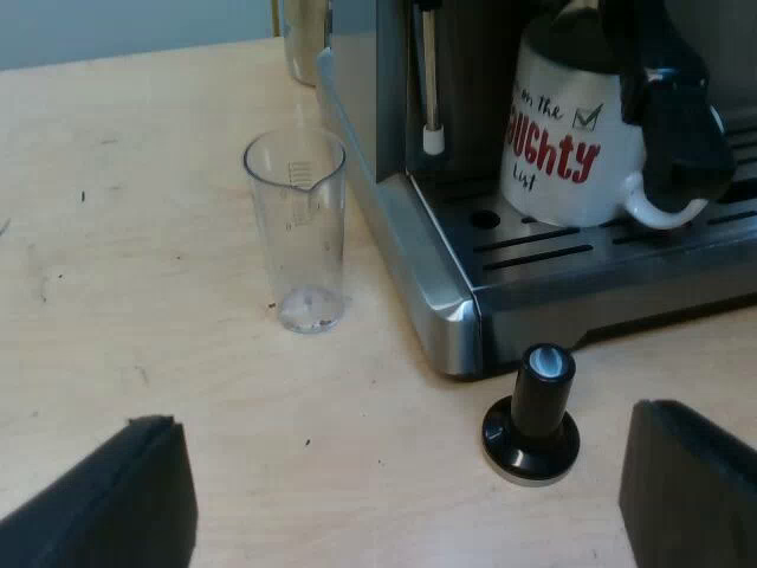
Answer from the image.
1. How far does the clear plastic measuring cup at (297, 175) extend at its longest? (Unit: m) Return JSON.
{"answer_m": 0.119}
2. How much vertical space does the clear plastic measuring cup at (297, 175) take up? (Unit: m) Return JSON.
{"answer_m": 0.112}
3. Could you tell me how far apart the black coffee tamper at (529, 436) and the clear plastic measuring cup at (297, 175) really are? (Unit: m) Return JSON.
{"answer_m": 0.182}
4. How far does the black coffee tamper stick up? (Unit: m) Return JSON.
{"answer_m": 0.069}
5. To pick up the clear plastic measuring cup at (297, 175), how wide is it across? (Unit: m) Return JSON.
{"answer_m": 0.045}
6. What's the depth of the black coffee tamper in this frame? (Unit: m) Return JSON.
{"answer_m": 0.351}
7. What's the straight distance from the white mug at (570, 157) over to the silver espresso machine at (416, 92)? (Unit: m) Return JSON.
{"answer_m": 0.096}
